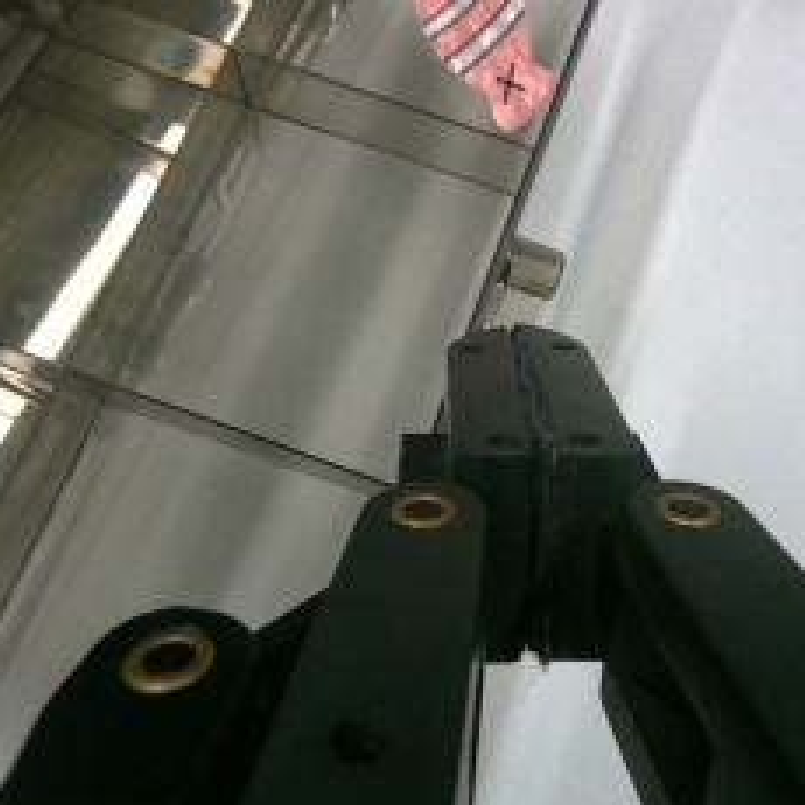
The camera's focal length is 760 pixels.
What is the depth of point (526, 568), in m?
0.088
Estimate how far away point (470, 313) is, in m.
0.186
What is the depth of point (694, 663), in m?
0.062
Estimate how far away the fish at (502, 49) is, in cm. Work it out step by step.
Physical span ~ 1.8 cm
Edge pixels: (454, 70), (531, 38)
Span in the image = sqrt((531 - 454)**2 + (70 - 38)**2) = 83 px
Depth = focal length * physical span / span in the image = 760 * 1.8 / 83 = 16.5 cm
